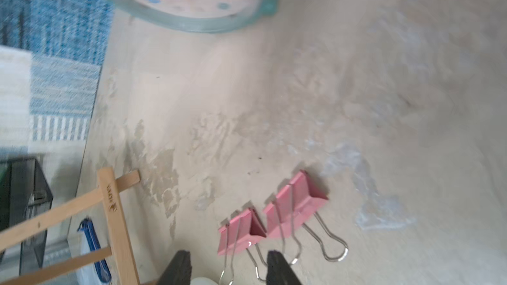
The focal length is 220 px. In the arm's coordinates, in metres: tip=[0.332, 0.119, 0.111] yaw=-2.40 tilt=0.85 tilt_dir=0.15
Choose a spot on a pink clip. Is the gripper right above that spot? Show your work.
Pink clip: pixel (245, 231)
Where the gripper would land: (311, 214)
Gap right in the picture ≈ -0.055 m
Gap up in the picture ≈ -0.026 m
Picture right, in the arm's axes = (cos(yaw), sin(yaw)) = (cos(-2.40), sin(-2.40)) = (-0.737, -0.675)
Picture up, in the arm's axes = (-sin(yaw), cos(yaw)) = (0.675, -0.737)
Move = gap right × picture right + gap up × picture up = -0.055 × (-0.737, -0.675) + (-0.026) × (0.675, -0.737) = (0.023, 0.056) m
Target = tip + move = (0.332, 0.119) + (0.023, 0.056) = (0.355, 0.175) m
Distance to move = √(0.023² + 0.056²) = 0.061 m
Lined up (within 0.02 m)? 0.061 ≥ 0.02, so no
